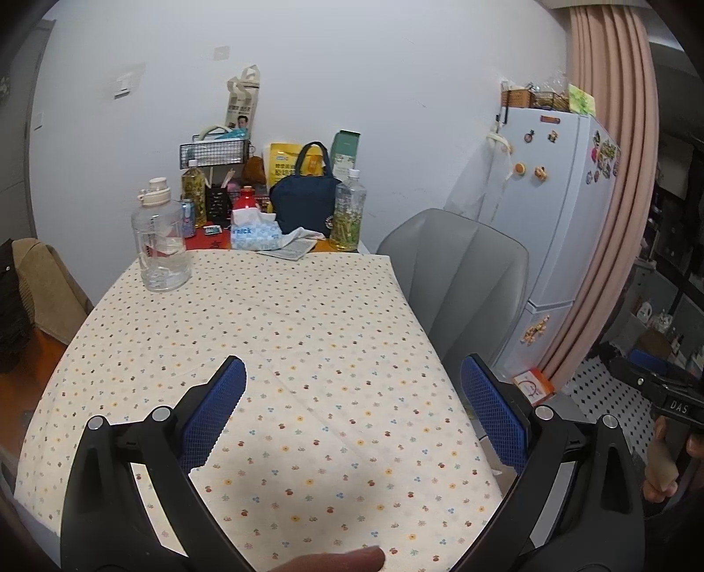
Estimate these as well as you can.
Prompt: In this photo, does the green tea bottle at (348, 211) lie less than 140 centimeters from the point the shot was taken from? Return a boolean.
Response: True

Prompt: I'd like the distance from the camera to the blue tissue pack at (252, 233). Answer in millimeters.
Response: 677 millimeters

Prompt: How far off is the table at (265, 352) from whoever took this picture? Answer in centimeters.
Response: 39.3 centimeters

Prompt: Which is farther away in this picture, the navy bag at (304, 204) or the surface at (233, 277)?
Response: The navy bag at (304, 204)

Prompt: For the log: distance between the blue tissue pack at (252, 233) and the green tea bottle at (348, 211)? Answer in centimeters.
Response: 27.1 centimeters

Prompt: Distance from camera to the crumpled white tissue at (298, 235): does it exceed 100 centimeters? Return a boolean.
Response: False

